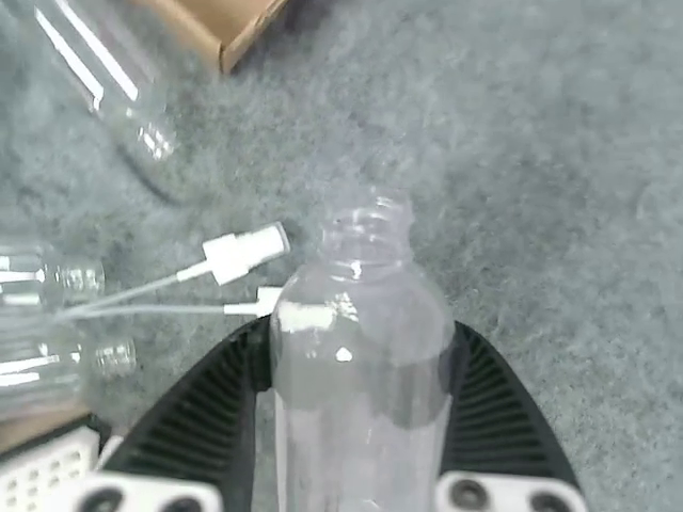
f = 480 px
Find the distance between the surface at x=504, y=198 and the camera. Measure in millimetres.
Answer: I'd estimate 290 millimetres.
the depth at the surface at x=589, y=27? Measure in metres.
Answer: It's about 0.285 metres away.
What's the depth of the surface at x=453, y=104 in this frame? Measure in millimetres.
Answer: I'd estimate 275 millimetres.
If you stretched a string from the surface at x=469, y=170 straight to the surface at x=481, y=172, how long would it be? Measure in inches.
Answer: Roughly 0.3 inches in a straight line.
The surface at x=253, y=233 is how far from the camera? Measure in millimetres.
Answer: It's about 258 millimetres away.
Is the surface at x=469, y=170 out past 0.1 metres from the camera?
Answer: Yes.
